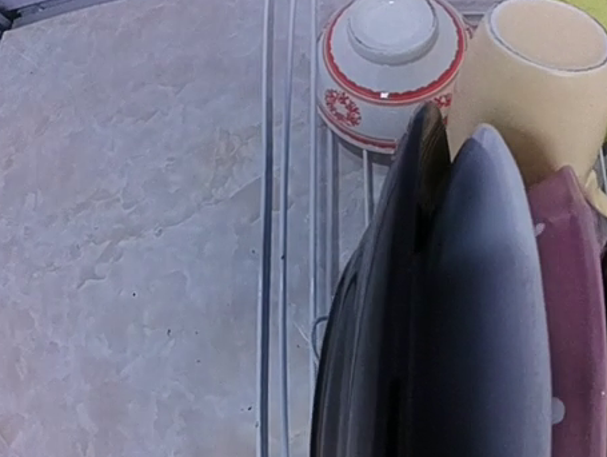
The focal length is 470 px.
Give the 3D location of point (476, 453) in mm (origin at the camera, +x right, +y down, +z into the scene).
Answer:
(33, 43, 79)

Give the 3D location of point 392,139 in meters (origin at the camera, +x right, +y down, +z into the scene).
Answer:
(0.050, -0.051, 0.262)

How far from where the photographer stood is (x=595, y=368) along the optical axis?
0.09 m

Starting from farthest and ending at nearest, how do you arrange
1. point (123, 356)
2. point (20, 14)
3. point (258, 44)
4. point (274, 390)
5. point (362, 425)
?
point (20, 14) > point (258, 44) > point (123, 356) > point (274, 390) > point (362, 425)

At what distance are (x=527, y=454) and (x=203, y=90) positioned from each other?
32.7 cm

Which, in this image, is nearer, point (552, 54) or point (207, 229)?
point (552, 54)

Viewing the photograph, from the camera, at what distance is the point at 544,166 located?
18.0 centimetres

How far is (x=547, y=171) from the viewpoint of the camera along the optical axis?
0.18 meters

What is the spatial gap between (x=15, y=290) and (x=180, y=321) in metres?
0.17

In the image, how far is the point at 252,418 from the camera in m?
0.29

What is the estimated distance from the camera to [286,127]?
318 mm

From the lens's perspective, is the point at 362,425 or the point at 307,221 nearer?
the point at 362,425

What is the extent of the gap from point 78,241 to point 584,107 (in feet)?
1.13

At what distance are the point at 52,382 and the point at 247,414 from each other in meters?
0.17

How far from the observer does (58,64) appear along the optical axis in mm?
386

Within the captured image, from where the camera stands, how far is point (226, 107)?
334 mm

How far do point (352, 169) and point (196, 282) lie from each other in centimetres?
12.8

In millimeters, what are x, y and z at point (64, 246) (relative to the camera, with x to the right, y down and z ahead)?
(-191, 12, 344)

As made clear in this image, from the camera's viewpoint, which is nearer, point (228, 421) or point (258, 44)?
point (228, 421)

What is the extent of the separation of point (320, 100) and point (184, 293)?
0.508ft

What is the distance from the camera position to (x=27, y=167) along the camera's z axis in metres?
0.37

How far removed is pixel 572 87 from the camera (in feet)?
0.51

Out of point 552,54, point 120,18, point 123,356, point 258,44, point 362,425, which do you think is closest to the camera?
point 362,425
